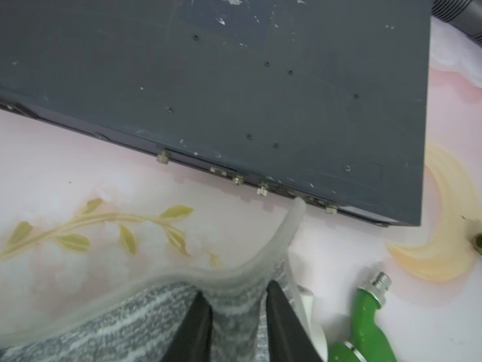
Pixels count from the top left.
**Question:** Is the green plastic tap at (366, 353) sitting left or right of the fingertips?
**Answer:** right

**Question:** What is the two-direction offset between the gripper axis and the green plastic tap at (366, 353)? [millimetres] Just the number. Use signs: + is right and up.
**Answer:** [111, -129]

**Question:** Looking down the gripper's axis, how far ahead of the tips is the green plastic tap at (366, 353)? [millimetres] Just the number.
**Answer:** 43

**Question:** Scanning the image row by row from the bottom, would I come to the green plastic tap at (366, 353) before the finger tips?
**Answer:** yes

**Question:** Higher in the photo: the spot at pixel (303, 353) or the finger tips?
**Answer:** the finger tips

